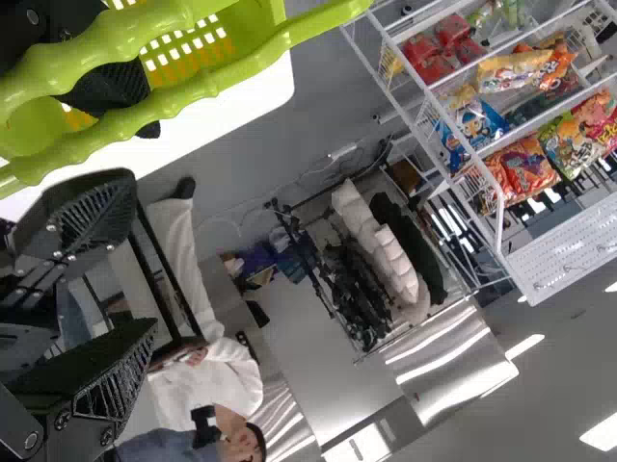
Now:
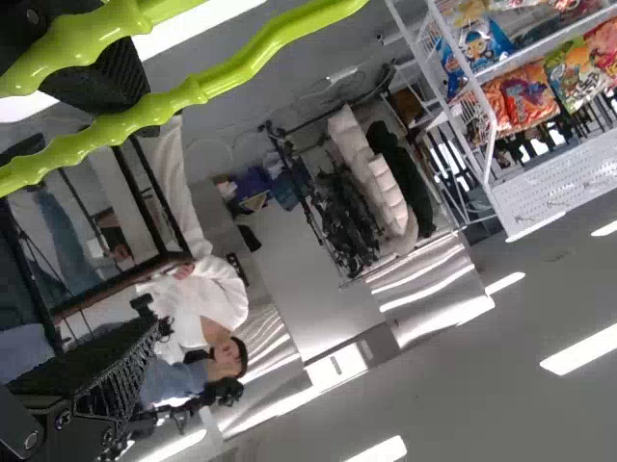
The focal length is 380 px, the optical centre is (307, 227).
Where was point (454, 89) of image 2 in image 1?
[457, 164]
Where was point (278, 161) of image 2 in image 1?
[284, 235]
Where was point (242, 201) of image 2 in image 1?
[249, 277]
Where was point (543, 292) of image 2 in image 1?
[566, 354]
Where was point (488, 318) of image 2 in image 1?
[513, 387]
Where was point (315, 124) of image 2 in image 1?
[319, 198]
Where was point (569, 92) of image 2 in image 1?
[566, 161]
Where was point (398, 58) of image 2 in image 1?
[394, 134]
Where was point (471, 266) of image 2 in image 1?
[487, 329]
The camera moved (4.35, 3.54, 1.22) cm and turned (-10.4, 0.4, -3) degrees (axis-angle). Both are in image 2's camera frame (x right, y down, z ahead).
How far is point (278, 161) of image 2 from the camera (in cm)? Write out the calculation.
Same point in image 1: (284, 235)
Lens distortion: small
Corrected for the turn = (284, 235) rotated by (10.4, -0.4, 3) degrees = (282, 164)
Parallax in x = 282 - 278 = 4 px, too small to triangulate
Depth by eye ~ 404.5 cm
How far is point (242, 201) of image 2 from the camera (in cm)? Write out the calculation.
Same point in image 1: (249, 277)
Lens distortion: small
Corrected for the turn = (249, 277) rotated by (10.4, -0.4, 3) degrees = (246, 205)
Parallax in x = 246 - 242 = 4 px, too small to triangulate
Depth by eye ~ 413.0 cm
